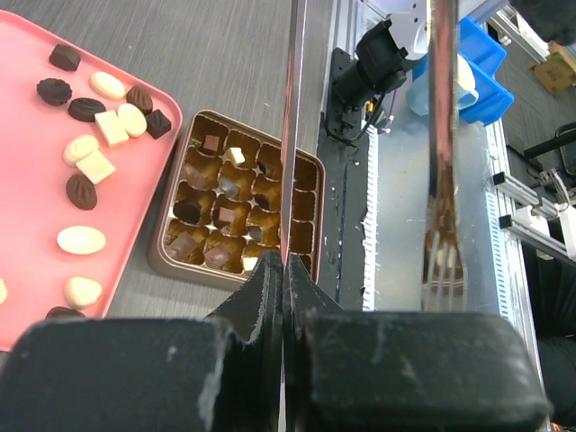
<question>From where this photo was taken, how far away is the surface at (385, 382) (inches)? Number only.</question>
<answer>1.2</answer>
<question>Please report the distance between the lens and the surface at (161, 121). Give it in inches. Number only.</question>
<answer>16.3</answer>
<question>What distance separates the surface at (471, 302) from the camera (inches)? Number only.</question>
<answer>25.7</answer>
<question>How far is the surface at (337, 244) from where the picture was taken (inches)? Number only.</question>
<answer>20.5</answer>
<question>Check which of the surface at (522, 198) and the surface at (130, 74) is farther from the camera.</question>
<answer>surface at (522, 198)</answer>
